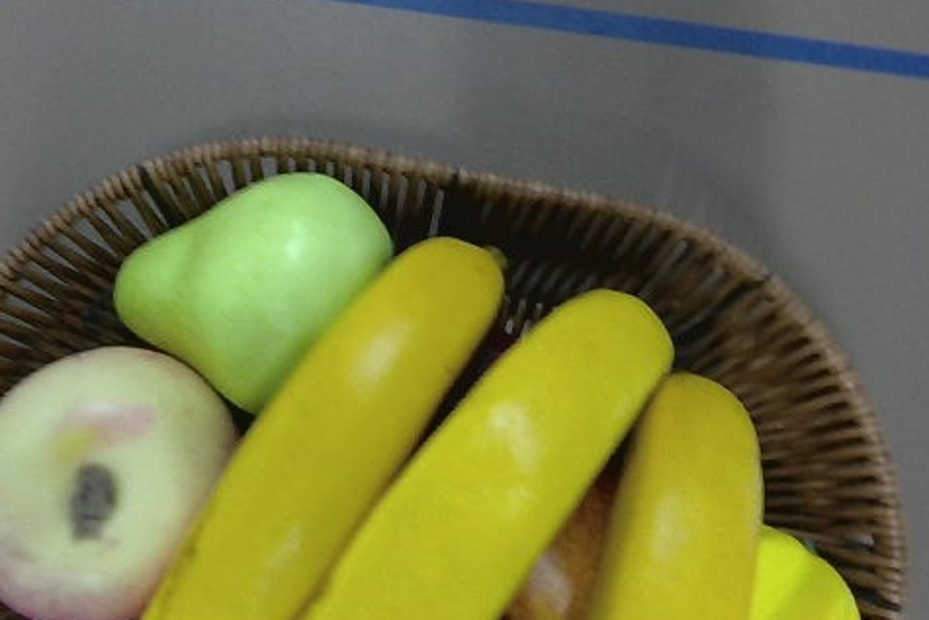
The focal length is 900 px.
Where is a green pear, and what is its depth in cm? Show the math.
Location: (243, 284)
Opposite edges: (174, 356), (328, 177)
Size in the image = √((328 - 174)² + (356 - 177)²) = 236 px
True size ≈ 7.2 cm
Distance from the camera = focal length · true size / size in the image = 900 · 7.2 / 236 = 27.5 cm
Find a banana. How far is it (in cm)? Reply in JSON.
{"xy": [317, 458], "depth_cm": 21.4}
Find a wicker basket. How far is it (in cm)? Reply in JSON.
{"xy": [744, 331], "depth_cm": 29.5}
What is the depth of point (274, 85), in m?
0.339
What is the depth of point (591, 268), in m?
0.306
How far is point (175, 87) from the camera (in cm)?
33.9
